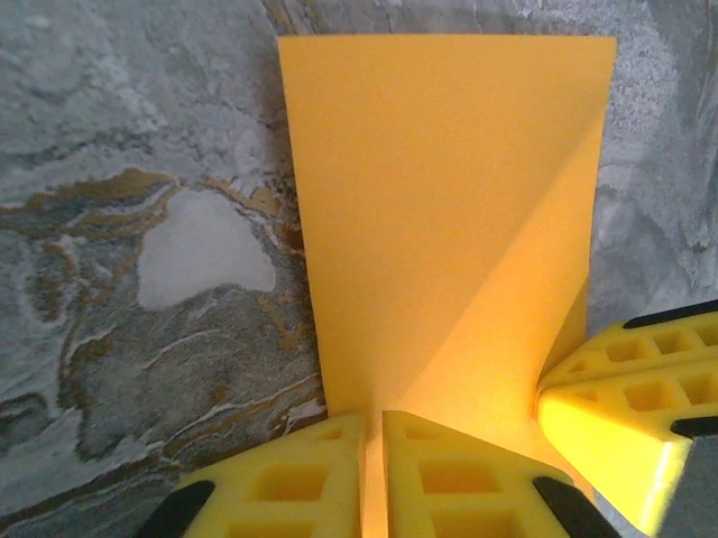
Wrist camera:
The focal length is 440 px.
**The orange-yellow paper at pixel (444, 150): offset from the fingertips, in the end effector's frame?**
Right: 1.5 cm, up: 5.5 cm and forward: 2.4 cm

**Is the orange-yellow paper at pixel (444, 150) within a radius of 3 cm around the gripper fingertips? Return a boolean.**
False

